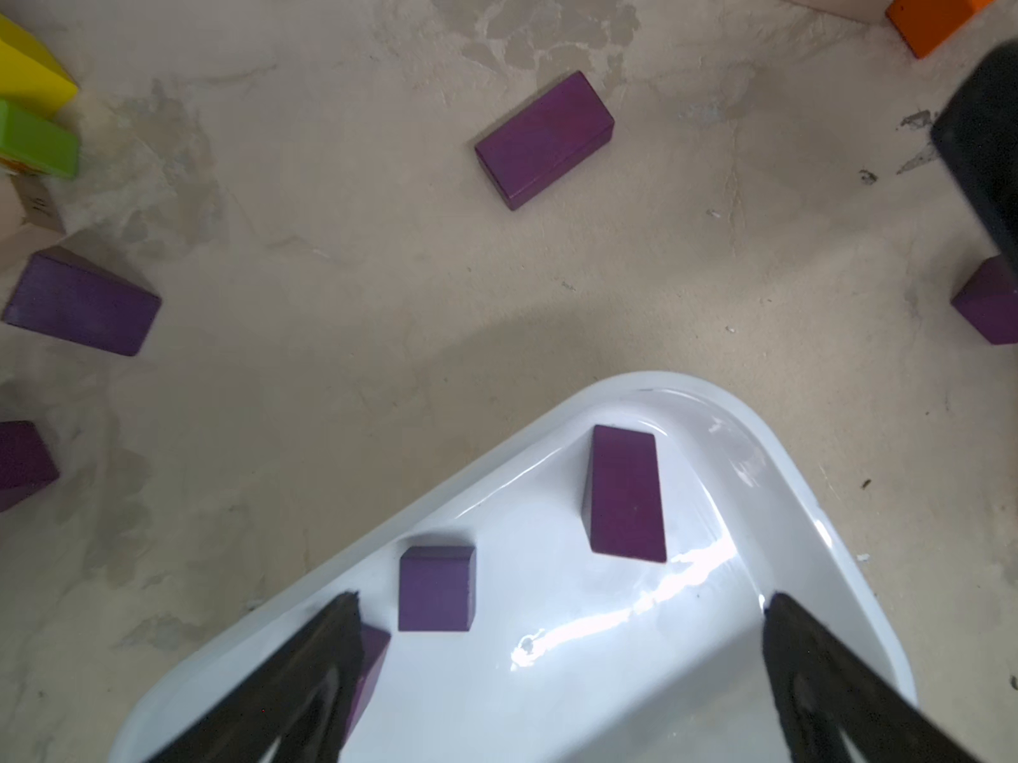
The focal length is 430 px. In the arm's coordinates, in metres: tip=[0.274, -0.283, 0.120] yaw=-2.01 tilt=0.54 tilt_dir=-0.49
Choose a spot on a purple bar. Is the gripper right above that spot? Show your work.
Purple bar: at (990, 300)
Where the gripper would land: (559, 502)
Error right in the picture ≈ 0.191 m
Error up in the picture ≈ 0.084 m
Picture right, in the arm's axes = (cos(yaw), sin(yaw)) = (cos(-2.01), sin(-2.01)) = (-0.425, -0.905)
Picture up, in the arm's axes = (-sin(yaw), cos(yaw)) = (0.905, -0.425)
Move = error right · picture right + error up · picture up = 0.191 · (-0.425, -0.905) + 0.084 · (0.905, -0.425) = (-0.005, -0.209) m
Target = tip + move = (0.274, -0.283) + (-0.005, -0.209) = (0.269, -0.492) m
Distance to move = √((-0.005)² + (-0.209)²) = 0.209 m
Lined up (within 0.02 m)? 0.209 ≥ 0.02, so no
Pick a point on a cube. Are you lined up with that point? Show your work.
Cube: at (625, 528)
Where the gripper would land: (559, 502)
Error right in the picture ≈ 0.024 m
Error up in the picture ≈ -0.002 m
Picture right, in the arm's axes = (cos(yaw), sin(yaw)) = (cos(-2.01), sin(-2.01)) = (-0.425, -0.905)
Picture up, in the arm's axes = (-sin(yaw), cos(yaw)) = (0.905, -0.425)
Move = error right · picture right + error up · picture up = 0.024 · (-0.425, -0.905) + (-0.002) · (0.905, -0.425) = (-0.012, -0.021) m
Target = tip + move = (0.274, -0.283) + (-0.012, -0.021) = (0.262, -0.304) m
Distance to move = √((-0.012)² + (-0.021)²) = 0.024 m
Lined up (within 0.02 m)? 0.024 ≥ 0.02, so no
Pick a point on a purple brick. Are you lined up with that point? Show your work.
Purple brick: at (562, 128)
Where the gripper would land: (559, 502)
Error right in the picture ≈ 0.002 m
Error up in the picture ≈ 0.159 m
Picture right, in the arm's axes = (cos(yaw), sin(yaw)) = (cos(-2.01), sin(-2.01)) = (-0.425, -0.905)
Picture up, in the arm's axes = (-sin(yaw), cos(yaw)) = (0.905, -0.425)
Move = error right · picture right + error up · picture up = 0.002 · (-0.425, -0.905) + 0.159 · (0.905, -0.425) = (0.143, -0.069) m
Target = tip + move = (0.274, -0.283) + (0.143, -0.069) = (0.417, -0.352) m
Distance to move = √(0.143² + (-0.069)²) = 0.159 m
Lined up (within 0.02 m)? 0.159 ≥ 0.02, so no
